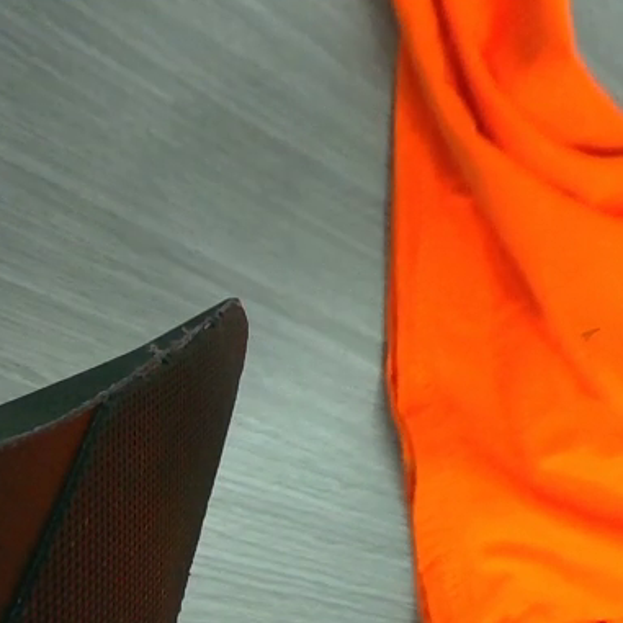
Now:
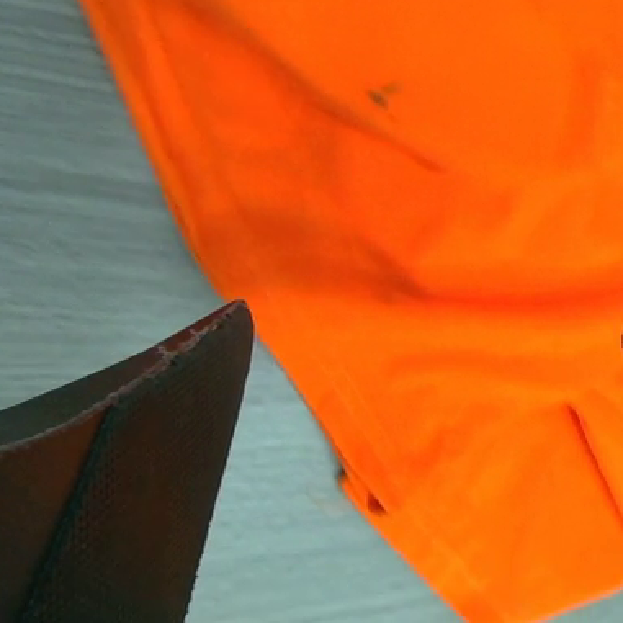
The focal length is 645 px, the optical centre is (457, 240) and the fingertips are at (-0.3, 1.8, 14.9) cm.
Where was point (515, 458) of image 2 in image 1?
out of view
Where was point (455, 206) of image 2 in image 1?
[590, 430]
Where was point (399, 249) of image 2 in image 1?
[535, 451]
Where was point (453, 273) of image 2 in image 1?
[564, 482]
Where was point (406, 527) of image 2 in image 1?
out of view
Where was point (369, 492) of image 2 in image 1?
out of view
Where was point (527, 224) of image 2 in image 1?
out of view
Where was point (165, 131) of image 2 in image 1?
[410, 304]
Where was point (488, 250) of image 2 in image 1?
[596, 471]
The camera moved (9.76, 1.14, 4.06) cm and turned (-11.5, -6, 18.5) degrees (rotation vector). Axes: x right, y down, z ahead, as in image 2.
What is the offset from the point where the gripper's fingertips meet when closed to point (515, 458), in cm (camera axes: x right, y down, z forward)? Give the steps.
Same point in image 1: out of view, so can't triangulate
Depth by eye: about 27.3 cm
Right of the camera = (x - centre x) * depth / focal length = (515 - 457) * 27.3 / 645 = 2.5 cm
Down from the camera = (y - centre y) * depth / focal length = (458 - 240) * 27.3 / 645 = 9.2 cm
Offset = (right, down, depth) - fingertips = (2.5, 9.2, 27.3) - (-0.3, 1.8, 14.9) = (2.8, 7.4, 12.4) cm
Between the fingers? no
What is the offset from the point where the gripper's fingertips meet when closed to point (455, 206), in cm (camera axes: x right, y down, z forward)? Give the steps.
Same point in image 1: (590, 430)
Lens distortion: small
Corrected for the turn = (590, 430) rotated by (11.5, 6, -18.5) degrees = (689, 239)
Disparity in x = 689 - 455 = 234 px
Pixels from centre = 689 - 457 = 232 px
Depth = (focal length * move right - pixels from centre * move ahead) / disparity = (645 * 9.76 - 232 * 4.06) / 234 = (6295.2 - 941.92) / 234 = 5353.28 / 234 = 22.9 cm
Right of the camera = (x - centre x) * depth / focal length = (455 - 457) * 22.9 / 645 = -0.1 cm
Down from the camera = (y - centre y) * depth / focal length = (206 - 240) * 22.9 / 645 = -1.2 cm
Offset = (right, down, depth) - fingertips = (-0.1, -1.2, 22.9) - (-0.3, 1.8, 14.9) = (0.2, -3.0, 8.0) cm
Between the fingers? no
